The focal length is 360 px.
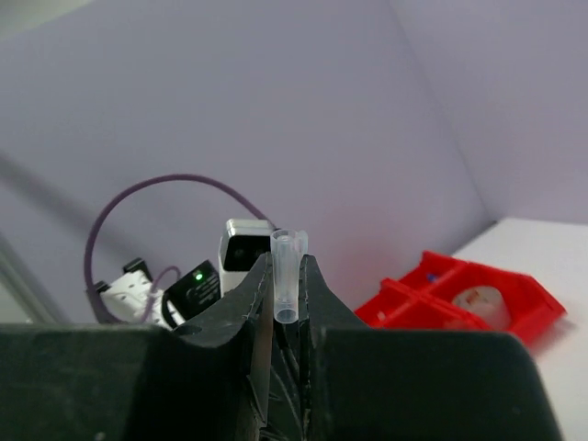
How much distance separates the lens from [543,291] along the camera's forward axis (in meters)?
0.54

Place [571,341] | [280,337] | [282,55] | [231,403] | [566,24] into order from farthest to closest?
[282,55] > [566,24] > [571,341] > [280,337] > [231,403]

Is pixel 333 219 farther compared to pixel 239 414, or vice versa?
pixel 333 219

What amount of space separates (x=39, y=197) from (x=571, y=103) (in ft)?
3.31

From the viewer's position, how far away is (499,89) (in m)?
0.74

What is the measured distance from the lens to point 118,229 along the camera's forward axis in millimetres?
746

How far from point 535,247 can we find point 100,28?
1.00 m

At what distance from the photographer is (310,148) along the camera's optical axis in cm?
84.6

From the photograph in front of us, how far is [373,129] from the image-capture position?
2.907 feet

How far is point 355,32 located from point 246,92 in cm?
30.6

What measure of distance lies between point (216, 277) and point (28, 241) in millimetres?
569

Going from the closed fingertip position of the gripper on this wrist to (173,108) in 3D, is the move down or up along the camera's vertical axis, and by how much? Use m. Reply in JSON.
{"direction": "up", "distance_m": 0.250}

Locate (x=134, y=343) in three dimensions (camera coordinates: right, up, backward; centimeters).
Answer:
(-1.6, -1.2, -3.4)

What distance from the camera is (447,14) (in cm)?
75.0

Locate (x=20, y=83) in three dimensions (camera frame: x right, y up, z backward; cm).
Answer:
(-54.2, 26.0, -68.7)

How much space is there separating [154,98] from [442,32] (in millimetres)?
640

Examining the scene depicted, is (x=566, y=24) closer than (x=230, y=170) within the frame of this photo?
Yes

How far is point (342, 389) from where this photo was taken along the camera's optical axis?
31mm

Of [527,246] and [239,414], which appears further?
[527,246]

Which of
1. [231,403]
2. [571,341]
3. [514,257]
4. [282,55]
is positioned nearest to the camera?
[231,403]

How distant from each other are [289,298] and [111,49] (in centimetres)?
78.7

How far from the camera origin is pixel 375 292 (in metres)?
0.91

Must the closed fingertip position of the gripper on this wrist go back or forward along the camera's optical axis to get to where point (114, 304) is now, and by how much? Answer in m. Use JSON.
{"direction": "forward", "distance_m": 0.367}

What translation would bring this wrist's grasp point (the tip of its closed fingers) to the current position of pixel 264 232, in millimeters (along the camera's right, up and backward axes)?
(-26, 7, -152)

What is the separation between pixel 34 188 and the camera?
0.70 meters

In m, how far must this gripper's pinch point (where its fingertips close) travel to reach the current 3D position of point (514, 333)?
0.51

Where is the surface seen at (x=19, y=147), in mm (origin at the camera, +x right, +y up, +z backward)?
(-548, 137, -692)
